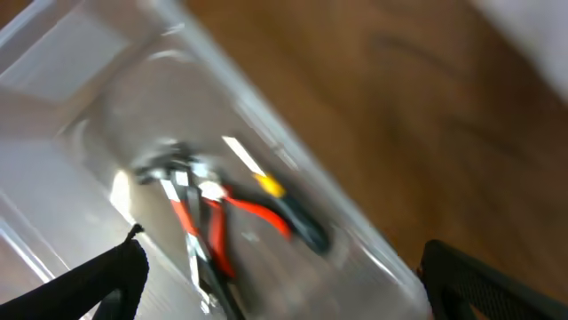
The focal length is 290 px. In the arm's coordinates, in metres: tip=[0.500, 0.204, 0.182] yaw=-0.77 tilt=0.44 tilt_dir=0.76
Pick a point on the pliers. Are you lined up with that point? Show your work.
Pliers: at (218, 236)
Going straight down, the gripper lands at: (279, 197)
Gap right in the image ≈ -0.059 m
Gap up in the image ≈ -0.039 m
Image right, in the arm's axes = (cos(yaw), sin(yaw)) = (cos(-0.77), sin(-0.77)) = (0.718, -0.696)
Image up, in the arm's axes = (-sin(yaw), cos(yaw)) = (0.696, 0.718)
Move = gap right · image right + gap up · image up = -0.059 · (0.718, -0.696) + (-0.039) · (0.696, 0.718) = (-0.070, 0.013) m
New position = tip + move = (0.500, 0.204) + (-0.070, 0.013) = (0.430, 0.217) m
Length of the move = √((-0.070)² + 0.013²) = 0.071 m
Lined up (within 0.02 m)? 0.071 ≥ 0.02, so no
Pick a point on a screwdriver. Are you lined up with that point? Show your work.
Screwdriver: at (288, 209)
Going straight down, the gripper lands at: (279, 197)
Gap right in the image ≈ 0.009 m
Gap up in the image ≈ -0.011 m
Image right, in the arm's axes = (cos(yaw), sin(yaw)) = (cos(-0.77), sin(-0.77)) = (0.718, -0.696)
Image up, in the arm's axes = (-sin(yaw), cos(yaw)) = (0.696, 0.718)
Move = gap right · image right + gap up · image up = 0.009 · (0.718, -0.696) + (-0.011) · (0.696, 0.718) = (-0.001, -0.014) m
New position = tip + move = (0.500, 0.204) + (-0.001, -0.014) = (0.499, 0.190) m
Length of the move = √((-0.001)² + (-0.014)²) = 0.014 m
Lined up (within 0.02 m)? 0.014 < 0.02, so yes
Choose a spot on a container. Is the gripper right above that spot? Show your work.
Container: at (53, 98)
Going straight down, the gripper lands at: (279, 197)
Gap right in the image ≈ -0.202 m
Gap up in the image ≈ 0.091 m
Image right, in the arm's axes = (cos(yaw), sin(yaw)) = (cos(-0.77), sin(-0.77)) = (0.718, -0.696)
Image up, in the arm's axes = (-sin(yaw), cos(yaw)) = (0.696, 0.718)
Move = gap right · image right + gap up · image up = -0.202 · (0.718, -0.696) + 0.091 · (0.696, 0.718) = (-0.082, 0.206) m
New position = tip + move = (0.500, 0.204) + (-0.082, 0.206) = (0.418, 0.410) m
Length of the move = √((-0.082)² + 0.206²) = 0.222 m
Lined up (within 0.02 m)? 0.222 ≥ 0.02, so no
